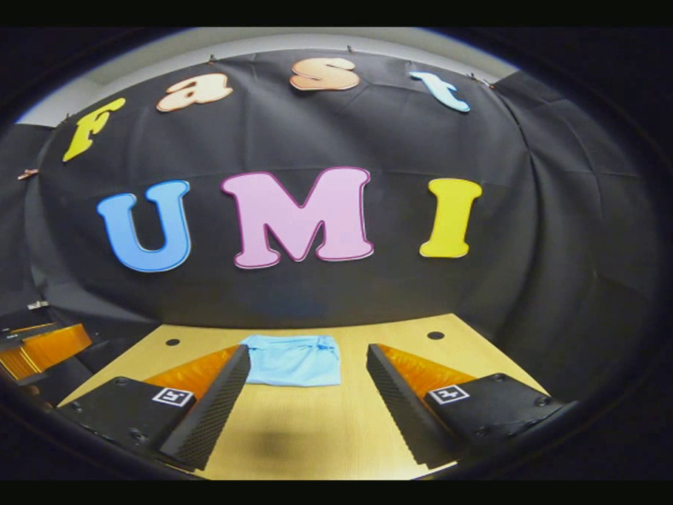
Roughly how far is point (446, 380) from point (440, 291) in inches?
27.85

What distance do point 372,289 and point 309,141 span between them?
49.8cm

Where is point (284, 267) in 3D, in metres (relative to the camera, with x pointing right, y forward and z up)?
(-0.137, 0.587, -0.045)

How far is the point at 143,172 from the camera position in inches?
15.12

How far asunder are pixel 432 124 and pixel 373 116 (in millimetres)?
181

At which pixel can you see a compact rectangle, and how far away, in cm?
(295, 360), 56.0 cm

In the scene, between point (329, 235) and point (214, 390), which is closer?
point (214, 390)

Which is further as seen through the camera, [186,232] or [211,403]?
[186,232]

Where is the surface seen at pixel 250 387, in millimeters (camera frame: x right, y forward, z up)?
(-203, 430, -384)

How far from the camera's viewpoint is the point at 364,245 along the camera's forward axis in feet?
1.948

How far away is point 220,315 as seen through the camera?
2.074 ft

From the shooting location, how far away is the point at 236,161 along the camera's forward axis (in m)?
0.449

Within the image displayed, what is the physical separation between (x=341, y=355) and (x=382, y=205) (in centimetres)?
47.8

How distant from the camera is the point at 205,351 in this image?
22.35 inches

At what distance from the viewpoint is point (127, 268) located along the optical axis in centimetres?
46.2

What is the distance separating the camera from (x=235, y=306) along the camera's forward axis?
2.049 feet

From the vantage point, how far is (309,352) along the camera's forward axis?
59.5cm
